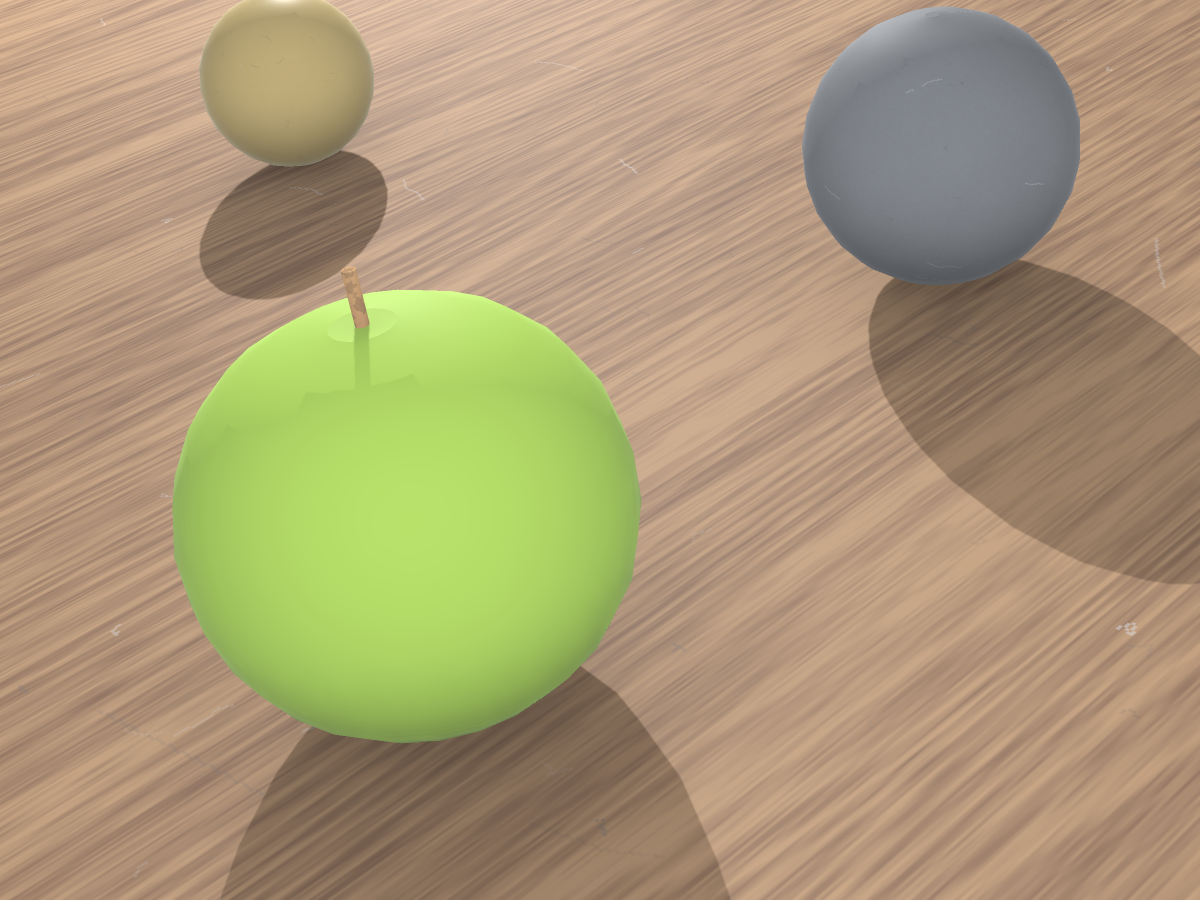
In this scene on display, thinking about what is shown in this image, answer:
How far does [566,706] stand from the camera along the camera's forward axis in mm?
310

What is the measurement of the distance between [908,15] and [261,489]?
0.216m

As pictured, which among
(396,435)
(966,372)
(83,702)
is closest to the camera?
(396,435)

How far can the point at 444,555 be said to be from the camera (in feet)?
0.863

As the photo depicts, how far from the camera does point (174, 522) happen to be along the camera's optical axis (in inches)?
11.34

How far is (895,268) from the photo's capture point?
0.410 m

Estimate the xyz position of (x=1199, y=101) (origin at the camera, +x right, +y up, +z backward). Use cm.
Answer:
(17.7, 10.3, -50.2)

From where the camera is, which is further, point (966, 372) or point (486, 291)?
point (486, 291)

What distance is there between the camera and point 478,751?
0.303 m

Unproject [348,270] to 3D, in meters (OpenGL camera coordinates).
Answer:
(-0.041, 0.029, -0.278)

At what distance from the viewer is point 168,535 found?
1.254 ft

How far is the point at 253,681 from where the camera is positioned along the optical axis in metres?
0.285

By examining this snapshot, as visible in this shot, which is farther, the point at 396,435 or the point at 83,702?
the point at 83,702

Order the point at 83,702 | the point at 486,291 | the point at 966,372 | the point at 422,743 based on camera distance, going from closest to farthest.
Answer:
1. the point at 422,743
2. the point at 83,702
3. the point at 966,372
4. the point at 486,291

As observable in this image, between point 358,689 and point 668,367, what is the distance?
16.2cm

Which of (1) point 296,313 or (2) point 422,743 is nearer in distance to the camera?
(2) point 422,743

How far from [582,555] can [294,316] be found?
217 mm

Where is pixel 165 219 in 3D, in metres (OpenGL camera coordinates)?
(-0.140, 0.074, -0.549)

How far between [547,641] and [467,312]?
5.7cm

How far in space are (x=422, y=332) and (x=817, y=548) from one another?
10.2 cm

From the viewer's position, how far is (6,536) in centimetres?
39.3

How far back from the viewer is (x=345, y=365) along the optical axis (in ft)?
0.900

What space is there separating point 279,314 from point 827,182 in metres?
0.161
